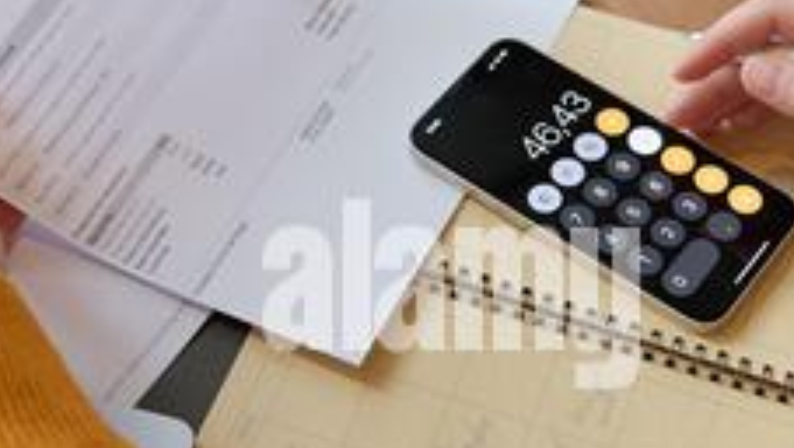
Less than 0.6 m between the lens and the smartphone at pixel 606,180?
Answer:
no
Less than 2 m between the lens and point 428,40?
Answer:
yes
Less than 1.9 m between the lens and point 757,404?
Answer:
yes
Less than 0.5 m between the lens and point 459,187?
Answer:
no
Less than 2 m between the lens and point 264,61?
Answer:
yes
